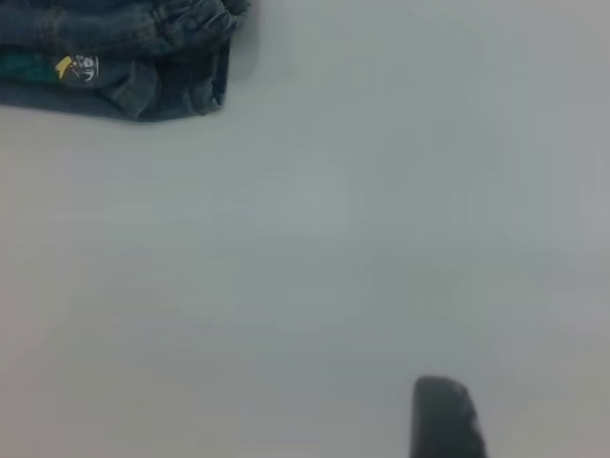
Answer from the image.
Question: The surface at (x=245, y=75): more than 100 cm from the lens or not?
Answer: No

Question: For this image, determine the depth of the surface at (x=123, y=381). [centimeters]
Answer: 43.8 cm

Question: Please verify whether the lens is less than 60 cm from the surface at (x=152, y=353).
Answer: Yes

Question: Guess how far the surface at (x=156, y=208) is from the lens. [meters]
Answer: 0.502 m

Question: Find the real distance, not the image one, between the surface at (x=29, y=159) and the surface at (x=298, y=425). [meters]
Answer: 0.253 m

